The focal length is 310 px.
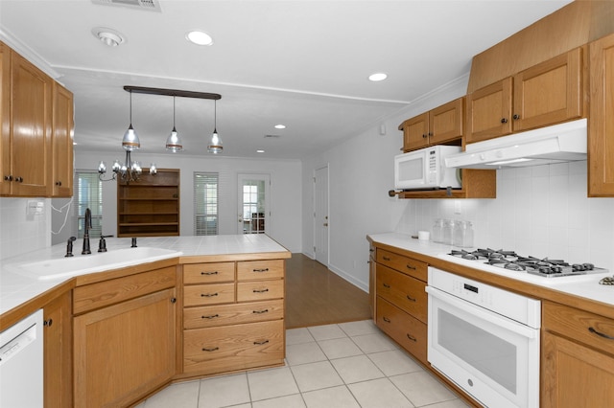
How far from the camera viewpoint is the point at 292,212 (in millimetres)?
7773

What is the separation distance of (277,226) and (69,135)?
5588 mm

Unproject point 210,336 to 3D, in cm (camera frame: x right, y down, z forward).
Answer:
(-72, 100, 231)

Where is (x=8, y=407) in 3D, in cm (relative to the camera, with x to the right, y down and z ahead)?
(-111, 76, 114)

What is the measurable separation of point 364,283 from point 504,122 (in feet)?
10.1

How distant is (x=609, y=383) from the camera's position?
124 centimetres

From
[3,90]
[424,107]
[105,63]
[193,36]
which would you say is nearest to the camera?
[3,90]

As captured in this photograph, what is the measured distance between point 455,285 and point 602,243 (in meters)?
0.82

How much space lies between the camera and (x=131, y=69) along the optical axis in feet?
8.18

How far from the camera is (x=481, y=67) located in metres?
2.23

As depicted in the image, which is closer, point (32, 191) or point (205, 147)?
point (32, 191)

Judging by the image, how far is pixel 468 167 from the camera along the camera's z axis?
2.28m

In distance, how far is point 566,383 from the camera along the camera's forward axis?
1.40 metres

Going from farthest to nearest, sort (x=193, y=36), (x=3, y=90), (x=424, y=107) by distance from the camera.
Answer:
(x=424, y=107) > (x=193, y=36) > (x=3, y=90)

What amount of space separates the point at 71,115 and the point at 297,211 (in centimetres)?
582

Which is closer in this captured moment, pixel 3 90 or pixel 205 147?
pixel 3 90

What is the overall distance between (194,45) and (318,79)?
1.05 m

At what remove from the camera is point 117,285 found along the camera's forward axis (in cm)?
187

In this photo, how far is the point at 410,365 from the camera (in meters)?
2.52

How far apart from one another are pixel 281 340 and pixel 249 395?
0.45 meters

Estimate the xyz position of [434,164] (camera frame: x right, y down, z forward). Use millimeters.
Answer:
(1062, -333, 2572)

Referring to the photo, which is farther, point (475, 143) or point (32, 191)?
point (475, 143)

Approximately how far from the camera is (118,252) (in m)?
2.44
